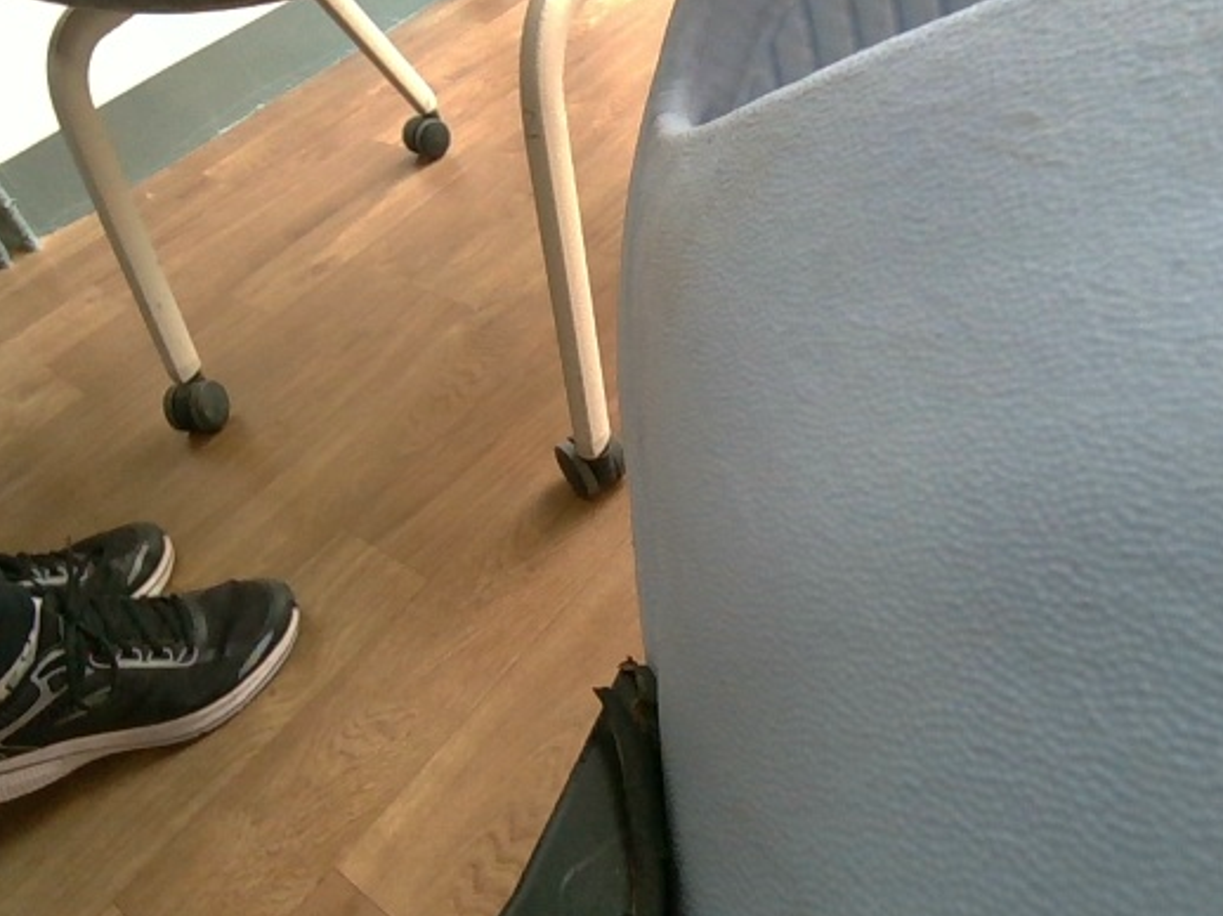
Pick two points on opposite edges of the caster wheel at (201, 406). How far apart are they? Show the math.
Physical span ≈ 5.4 cm
Edges: (169, 418), (227, 397)
Apparent span = √((227 − 169)² + (418 − 397)²) = 62 px
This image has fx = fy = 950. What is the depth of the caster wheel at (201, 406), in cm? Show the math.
Depth = focal length × physical span / apparent span = 950 × 5.4 / 62 = 82.7 cm
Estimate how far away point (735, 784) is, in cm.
7.1
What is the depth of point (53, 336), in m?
1.115
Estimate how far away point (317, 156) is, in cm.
128.8
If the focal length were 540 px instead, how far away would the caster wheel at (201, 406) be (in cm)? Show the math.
Depth = focal length × physical span / apparent span = 540 × 5.4 / 62 = 47.0 cm
